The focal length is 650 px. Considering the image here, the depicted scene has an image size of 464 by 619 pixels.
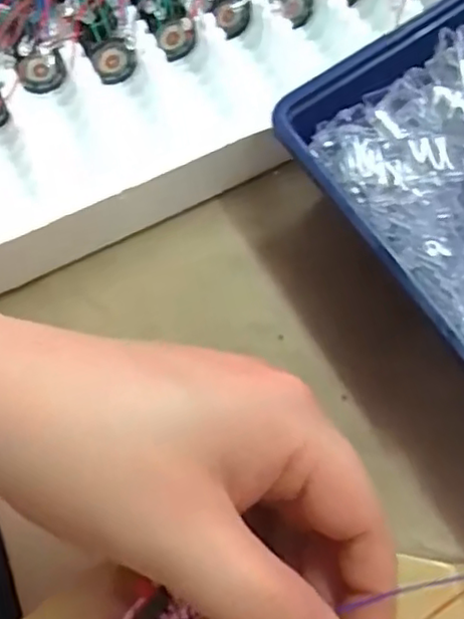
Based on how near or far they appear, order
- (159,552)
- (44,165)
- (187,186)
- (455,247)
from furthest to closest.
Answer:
(44,165), (187,186), (455,247), (159,552)

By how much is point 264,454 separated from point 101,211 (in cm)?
15.1

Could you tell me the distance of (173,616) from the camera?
0.202m

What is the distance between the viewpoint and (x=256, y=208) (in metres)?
0.310

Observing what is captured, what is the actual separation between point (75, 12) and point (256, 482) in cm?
25.5

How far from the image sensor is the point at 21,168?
1.073 feet

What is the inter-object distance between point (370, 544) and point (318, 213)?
0.174 metres

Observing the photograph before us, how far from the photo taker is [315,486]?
0.166 metres

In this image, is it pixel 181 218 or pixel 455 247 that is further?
pixel 181 218

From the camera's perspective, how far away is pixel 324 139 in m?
0.261

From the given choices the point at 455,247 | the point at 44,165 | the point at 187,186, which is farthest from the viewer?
the point at 44,165

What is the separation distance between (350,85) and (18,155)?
16.6 cm

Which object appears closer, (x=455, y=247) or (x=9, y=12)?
(x=455, y=247)

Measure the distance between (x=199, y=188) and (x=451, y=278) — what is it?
0.394ft

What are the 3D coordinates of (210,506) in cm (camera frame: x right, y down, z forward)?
(-0.5, 4.5, 15.7)

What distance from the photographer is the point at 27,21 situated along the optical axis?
310 millimetres

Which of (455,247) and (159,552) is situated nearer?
(159,552)

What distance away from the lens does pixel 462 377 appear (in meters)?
0.267

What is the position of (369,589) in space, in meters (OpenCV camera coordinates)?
(0.035, 0.071, 0.170)

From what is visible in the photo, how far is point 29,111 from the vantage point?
1.025 feet

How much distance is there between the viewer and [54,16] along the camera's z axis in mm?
312

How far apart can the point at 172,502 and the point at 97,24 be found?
25.2 centimetres

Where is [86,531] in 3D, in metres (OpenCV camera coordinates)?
(-0.033, 0.051, 0.160)
